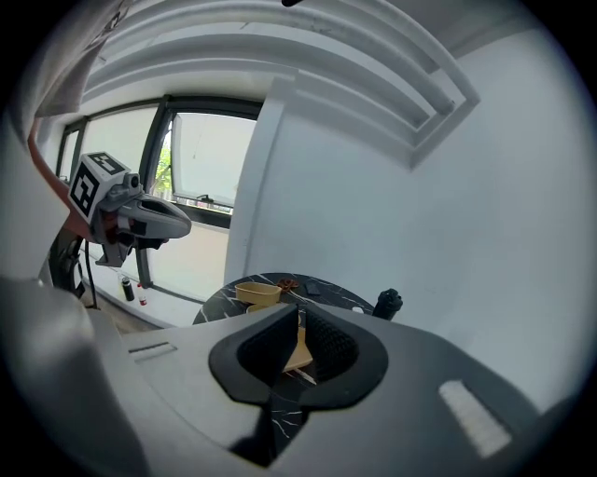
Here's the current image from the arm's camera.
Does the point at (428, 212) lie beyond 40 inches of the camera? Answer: no
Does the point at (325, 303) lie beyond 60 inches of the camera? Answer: no
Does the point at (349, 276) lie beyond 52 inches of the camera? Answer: no
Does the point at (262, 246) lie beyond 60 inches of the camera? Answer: no
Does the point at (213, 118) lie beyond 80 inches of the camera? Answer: no
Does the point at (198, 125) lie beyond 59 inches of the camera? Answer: no
